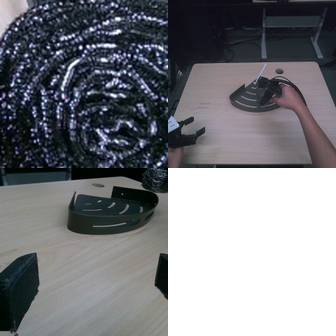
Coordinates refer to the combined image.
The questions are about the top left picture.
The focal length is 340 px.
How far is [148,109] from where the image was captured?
0.224 feet

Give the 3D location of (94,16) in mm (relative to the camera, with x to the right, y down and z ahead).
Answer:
(2, -14, 70)

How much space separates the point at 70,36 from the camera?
68mm

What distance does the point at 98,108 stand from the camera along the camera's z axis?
6.7 cm

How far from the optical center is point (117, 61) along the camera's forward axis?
0.217ft

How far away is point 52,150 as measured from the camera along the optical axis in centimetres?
6.8

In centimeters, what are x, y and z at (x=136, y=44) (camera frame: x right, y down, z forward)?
(1.0, -0.8, 6.7)

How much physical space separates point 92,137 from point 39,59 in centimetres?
1.9

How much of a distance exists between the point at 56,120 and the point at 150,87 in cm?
1.9

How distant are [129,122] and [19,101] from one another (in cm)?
2.2

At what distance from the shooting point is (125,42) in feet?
0.22

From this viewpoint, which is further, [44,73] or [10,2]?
[10,2]

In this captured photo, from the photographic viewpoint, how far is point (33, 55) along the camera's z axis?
0.225 ft

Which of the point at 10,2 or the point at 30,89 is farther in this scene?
the point at 10,2

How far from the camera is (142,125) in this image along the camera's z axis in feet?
0.23

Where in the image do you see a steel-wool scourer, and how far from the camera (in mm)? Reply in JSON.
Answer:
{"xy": [105, 112], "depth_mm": 67}
